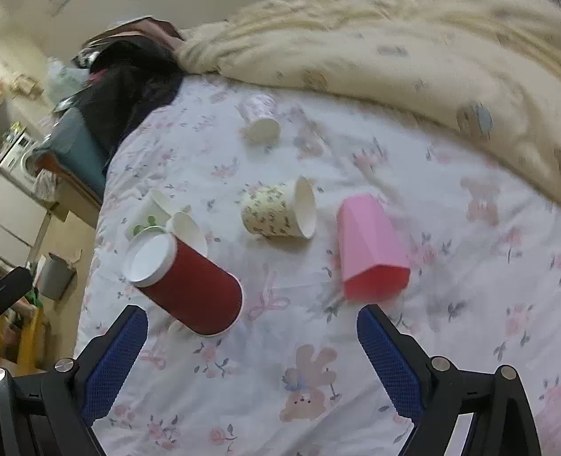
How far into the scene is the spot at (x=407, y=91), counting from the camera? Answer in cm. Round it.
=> Approximately 32 centimeters.
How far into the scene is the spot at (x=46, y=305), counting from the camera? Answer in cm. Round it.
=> Approximately 129 centimeters.
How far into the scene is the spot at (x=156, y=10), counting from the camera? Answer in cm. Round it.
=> Approximately 104 centimeters.
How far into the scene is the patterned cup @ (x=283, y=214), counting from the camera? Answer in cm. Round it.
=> Approximately 29 centimeters.
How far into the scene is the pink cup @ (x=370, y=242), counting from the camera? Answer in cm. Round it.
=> Approximately 23 centimeters.
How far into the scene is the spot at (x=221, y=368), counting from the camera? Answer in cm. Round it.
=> Approximately 27 centimeters.
